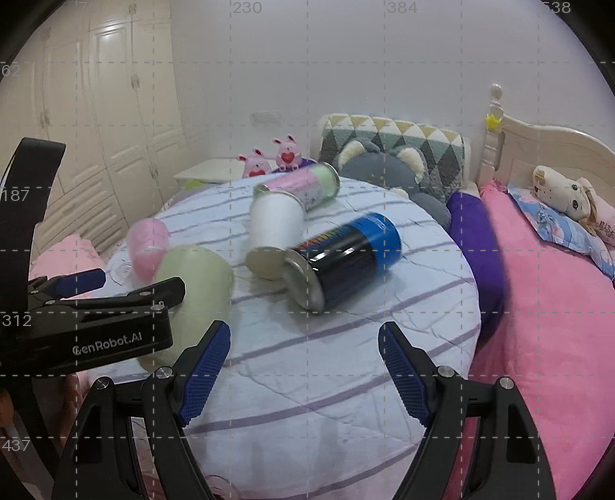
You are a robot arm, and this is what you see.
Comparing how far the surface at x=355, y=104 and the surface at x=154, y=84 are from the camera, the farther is the surface at x=154, y=84.
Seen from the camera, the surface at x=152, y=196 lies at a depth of 1.61 meters.
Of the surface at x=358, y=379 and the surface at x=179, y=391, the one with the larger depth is the surface at x=358, y=379.
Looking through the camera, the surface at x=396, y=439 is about 0.12 meters away.
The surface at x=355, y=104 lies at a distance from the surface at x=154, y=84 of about 1.58 meters.
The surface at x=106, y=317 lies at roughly 0.08 meters from the camera.
